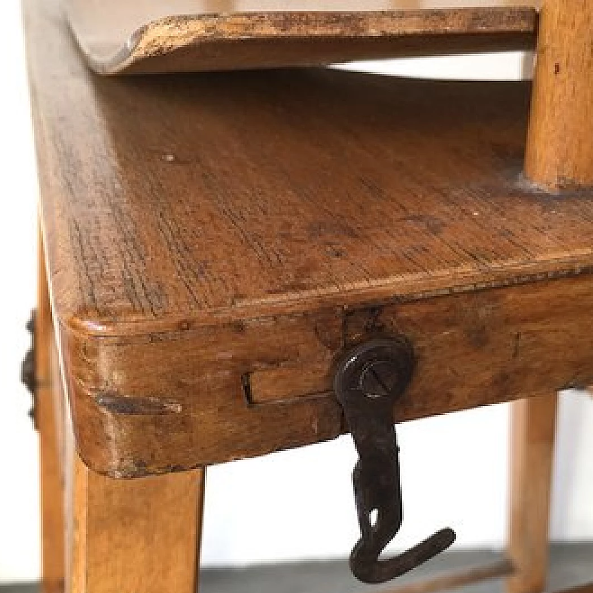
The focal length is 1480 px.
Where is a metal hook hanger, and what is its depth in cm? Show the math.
Pixel: (379, 457)
Endpoints: (371, 338), (390, 579)
Size in the image = √((390 − 371)² + (579 − 338)²) = 242 px
Actual size ≈ 6.7 cm
Depth = focal length × actual size ÷ size in the image = 1480 × 6.7 ÷ 242 = 41.0 cm
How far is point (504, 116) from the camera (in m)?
0.486
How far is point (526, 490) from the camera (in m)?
0.771
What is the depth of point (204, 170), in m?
0.451
